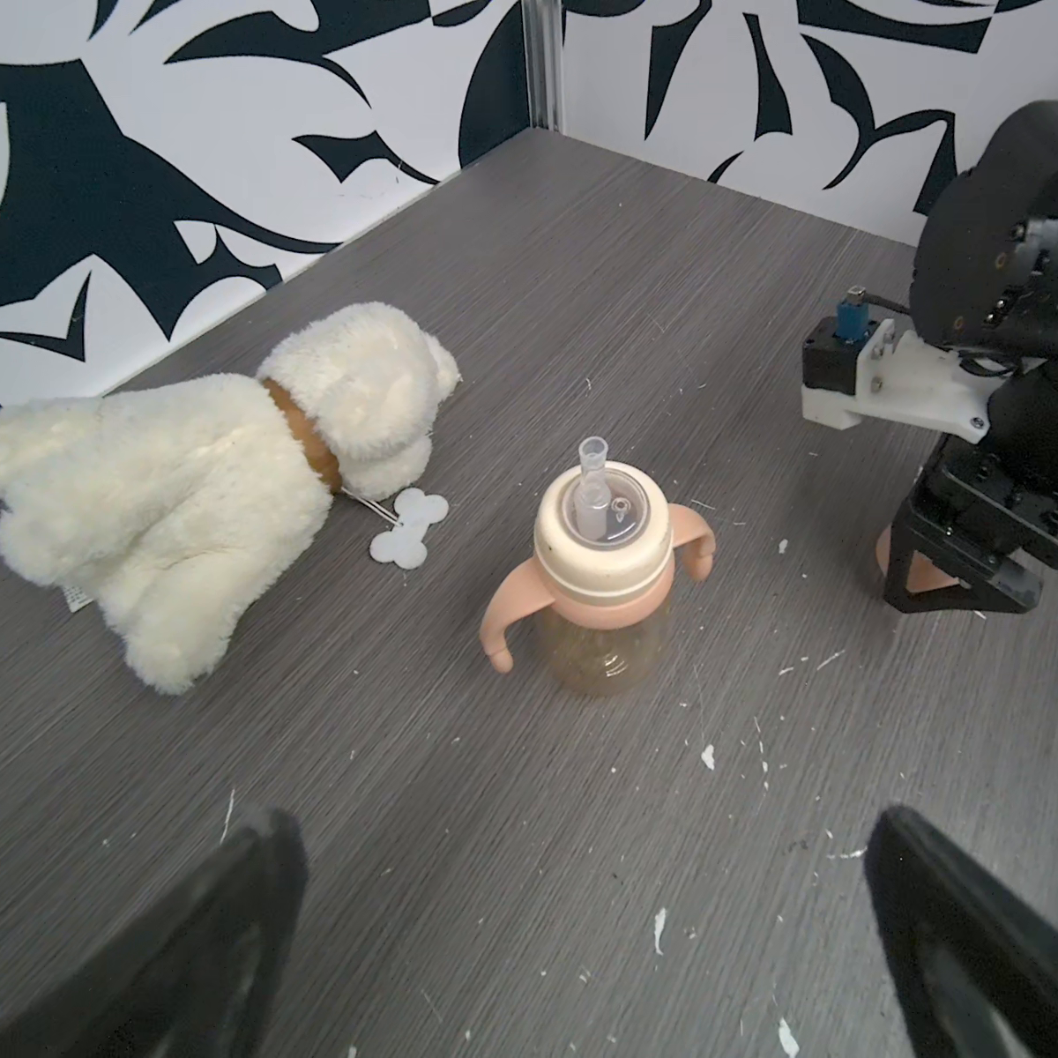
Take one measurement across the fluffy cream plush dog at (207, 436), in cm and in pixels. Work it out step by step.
Physical size ≈ 19.3 cm
Endpoints: (48, 584), (344, 309)
Apparent size = √((344 - 48)² + (584 - 309)²) = 404 px
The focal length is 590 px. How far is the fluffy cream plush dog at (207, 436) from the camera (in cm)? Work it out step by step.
Depth = focal length · physical size / apparent size = 590 · 19.3 / 404 = 28.2 cm
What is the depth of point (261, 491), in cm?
31.4
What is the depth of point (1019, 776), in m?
0.295
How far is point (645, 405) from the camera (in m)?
0.451
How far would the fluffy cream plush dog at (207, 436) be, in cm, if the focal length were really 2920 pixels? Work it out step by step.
Depth = focal length · physical size / apparent size = 2920 · 19.3 / 404 = 139.5 cm
